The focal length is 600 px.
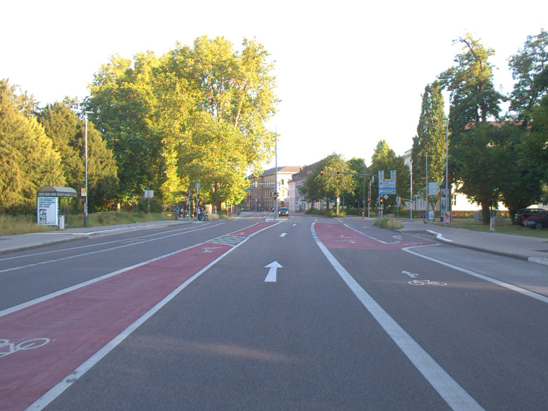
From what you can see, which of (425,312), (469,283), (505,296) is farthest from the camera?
(469,283)

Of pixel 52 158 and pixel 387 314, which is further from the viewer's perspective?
pixel 52 158

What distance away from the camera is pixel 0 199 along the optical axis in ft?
229

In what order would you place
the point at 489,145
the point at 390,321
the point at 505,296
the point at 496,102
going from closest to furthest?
the point at 390,321
the point at 505,296
the point at 489,145
the point at 496,102

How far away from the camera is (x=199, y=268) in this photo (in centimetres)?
1437

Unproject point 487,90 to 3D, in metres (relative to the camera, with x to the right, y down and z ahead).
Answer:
(19.89, -10.20, 54.95)

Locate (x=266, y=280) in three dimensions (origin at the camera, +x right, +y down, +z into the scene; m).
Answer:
(-0.16, 1.47, 12.25)

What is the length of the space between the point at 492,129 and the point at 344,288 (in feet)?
160

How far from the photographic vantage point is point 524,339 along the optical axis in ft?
22.6

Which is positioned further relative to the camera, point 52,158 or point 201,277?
point 52,158

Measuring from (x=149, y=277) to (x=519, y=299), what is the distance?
741cm

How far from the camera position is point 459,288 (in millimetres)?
11231

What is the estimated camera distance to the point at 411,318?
8.23 m

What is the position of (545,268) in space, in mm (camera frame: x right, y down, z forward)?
(7191, 1592, 15587)

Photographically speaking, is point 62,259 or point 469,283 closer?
point 469,283

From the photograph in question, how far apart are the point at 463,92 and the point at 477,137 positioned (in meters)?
12.1

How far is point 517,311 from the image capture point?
8.89 m

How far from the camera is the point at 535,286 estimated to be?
11.3m

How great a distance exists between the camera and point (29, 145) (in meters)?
73.7

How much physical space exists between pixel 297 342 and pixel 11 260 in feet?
51.7

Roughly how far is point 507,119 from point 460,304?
50074 millimetres

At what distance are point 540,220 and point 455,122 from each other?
1316 centimetres

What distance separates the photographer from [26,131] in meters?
74.3
